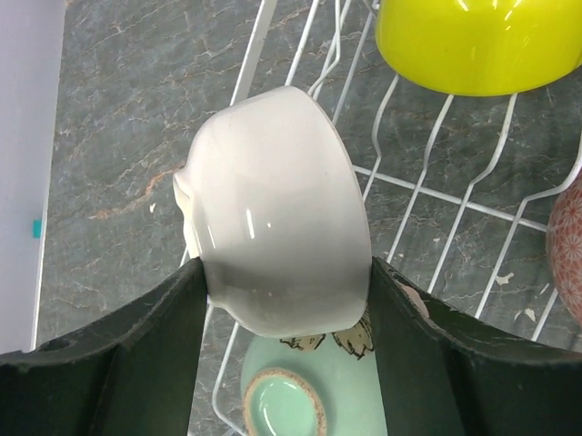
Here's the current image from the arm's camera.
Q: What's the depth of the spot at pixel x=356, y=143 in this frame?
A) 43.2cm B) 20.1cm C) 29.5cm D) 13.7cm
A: C) 29.5cm
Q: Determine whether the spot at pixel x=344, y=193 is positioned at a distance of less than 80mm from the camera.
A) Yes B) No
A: B) No
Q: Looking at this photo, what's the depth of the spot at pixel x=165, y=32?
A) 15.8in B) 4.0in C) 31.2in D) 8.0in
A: A) 15.8in
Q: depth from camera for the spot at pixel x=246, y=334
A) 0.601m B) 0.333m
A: B) 0.333m
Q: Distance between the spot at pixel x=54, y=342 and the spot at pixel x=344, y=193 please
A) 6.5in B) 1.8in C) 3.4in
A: C) 3.4in
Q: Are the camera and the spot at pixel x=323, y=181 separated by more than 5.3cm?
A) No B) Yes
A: B) Yes
